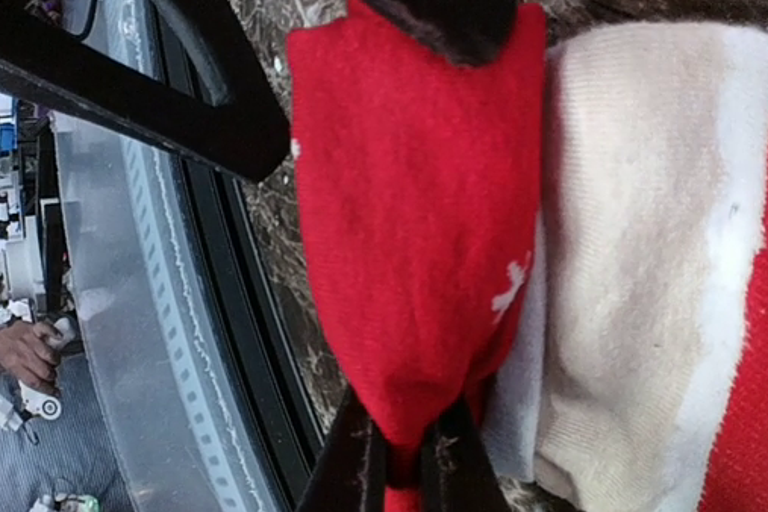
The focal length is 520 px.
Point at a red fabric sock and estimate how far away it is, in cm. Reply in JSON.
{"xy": [417, 149], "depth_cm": 6.6}
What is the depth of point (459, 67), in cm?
6.3
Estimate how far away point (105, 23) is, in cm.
31.8
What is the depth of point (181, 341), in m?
0.225
